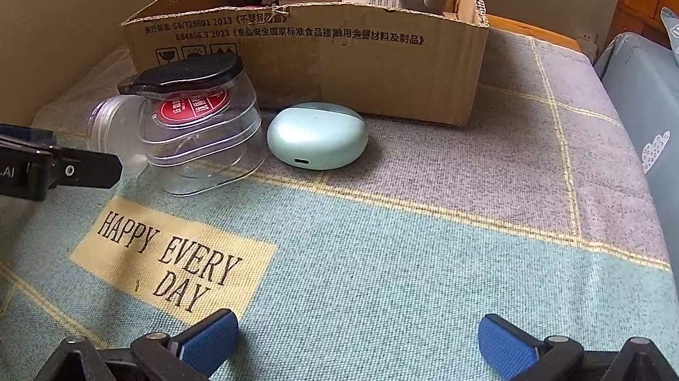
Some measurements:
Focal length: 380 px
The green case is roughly 2.3 inches across.
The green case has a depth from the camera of 8.0 inches.
